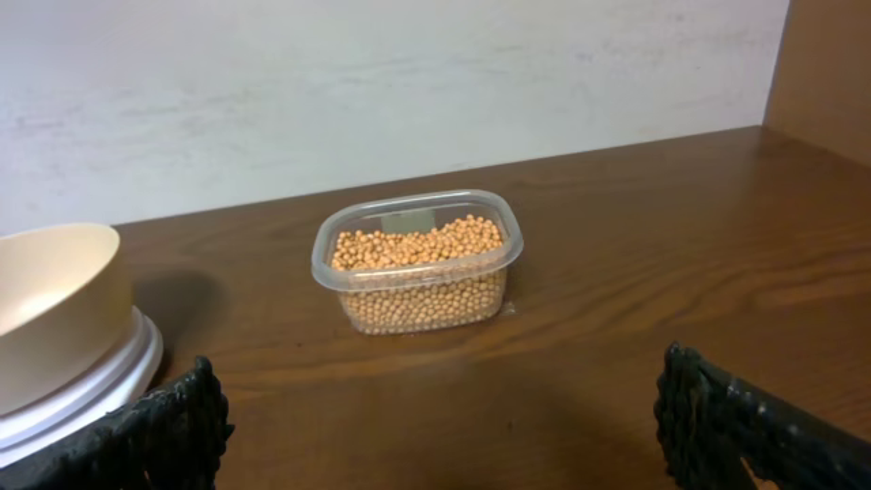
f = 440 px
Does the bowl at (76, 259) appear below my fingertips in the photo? No
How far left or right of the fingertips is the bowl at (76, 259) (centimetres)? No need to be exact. Left 29 cm
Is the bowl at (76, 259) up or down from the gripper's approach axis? Down
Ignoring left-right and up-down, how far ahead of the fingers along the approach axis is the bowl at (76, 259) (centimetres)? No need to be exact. 25 cm
